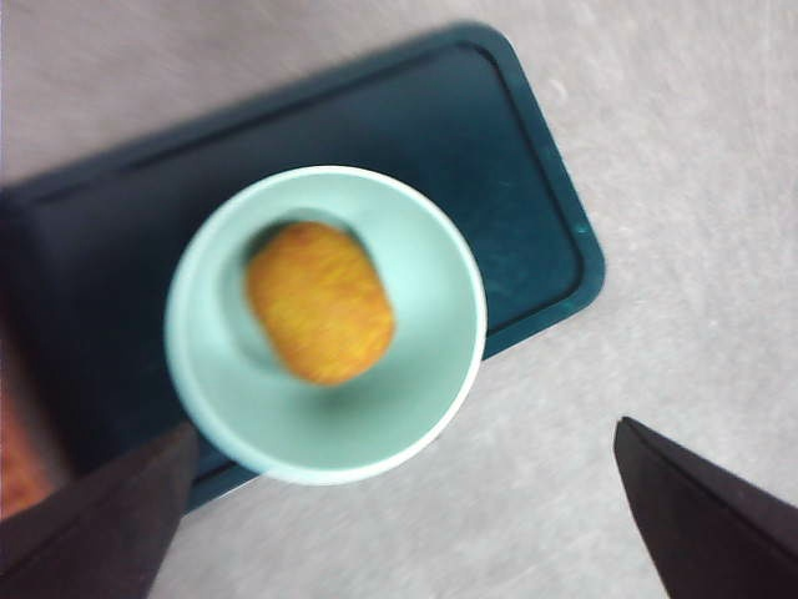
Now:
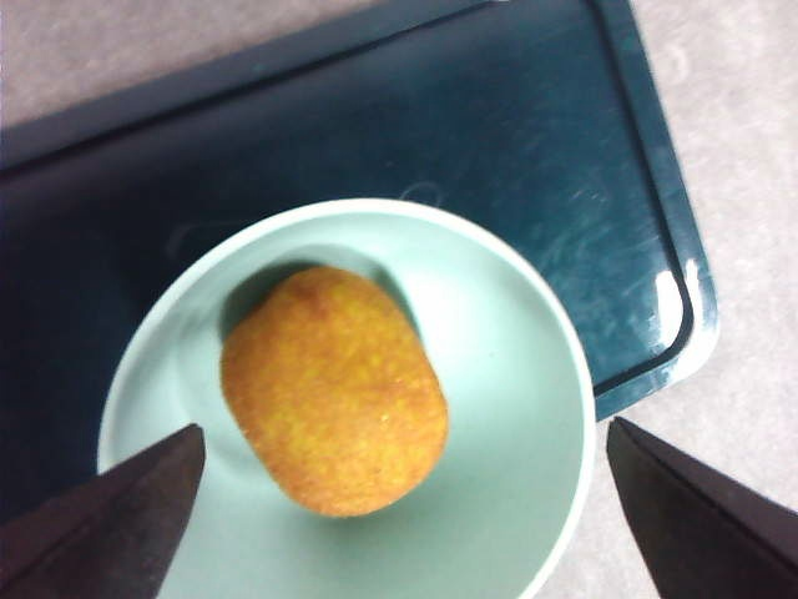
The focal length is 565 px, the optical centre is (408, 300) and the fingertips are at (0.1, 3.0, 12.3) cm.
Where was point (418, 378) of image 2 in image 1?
[371, 284]
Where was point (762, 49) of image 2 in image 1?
[623, 79]
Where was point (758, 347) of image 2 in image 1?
[645, 292]
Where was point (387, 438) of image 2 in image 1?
[350, 321]
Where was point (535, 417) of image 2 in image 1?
[450, 323]
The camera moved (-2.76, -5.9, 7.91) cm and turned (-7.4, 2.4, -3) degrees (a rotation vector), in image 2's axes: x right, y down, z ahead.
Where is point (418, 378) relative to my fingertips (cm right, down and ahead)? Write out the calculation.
Same point in image 1: (371, 284)
Lens distortion: small
Without the rotation = (371, 284) rotated by (7.4, -2.4, 3) degrees = (349, 208)
Disparity in y = 208 − 378 = -170 px
Pixels from centre = 208 − 300 = -92 px
Depth = (focal length × move down − pixels from centre × move ahead) / disparity = (565 × (-5.9) − (-92) × 7.91) / (-170) = (-3333.5 − (-727.72)) / (-170) = -2605.78 / (-170) = 15.3 cm
Right of the camera = (x − centre x) × depth / focal length = (418 − 408) × 15.3 / 565 = 0.3 cm
Down from the camera = (y − centre y) × depth / focal length = (378 − 300) × 15.3 / 565 = 2.1 cm
Offset = (right, down, depth) − fingertips = (0.3, 2.1, 15.3) − (0.1, 3.0, 12.3) = (0.2, -0.9, 3.0) cm
Between the fingers? no
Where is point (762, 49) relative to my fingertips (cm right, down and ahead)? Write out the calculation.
Same point in image 1: (623, 79)
Lens distortion: small
Without the rotation = (623, 79) rotated by (7.4, -2.4, 3) degrees = (622, 6)
Disparity in x = 622 − 762 = -140 px
Pixels from centre = 622 − 408 = 214 px
Depth = (focal length × move right − pixels from centre × move ahead) / disparity = (565 × (-2.76) − 214 × 7.91) / (-140) = (-1559.4 − 1692.74) / (-140) = -3252.14 / (-140) = 23.2 cm
Right of the camera = (x − centre x) × depth / focal length = (762 − 408) × 23.2 / 565 = 14.5 cm
Down from the camera = (y − centre y) × depth / focal length = (49 − 300) × 23.2 / 565 = -10.3 cm
Offset = (right, down, depth) − fingertips = (14.5, -10.3, 23.2) − (0.1, 3.0, 12.3) = (14.4, -13.3, 10.9) cm
Between the fingers? no
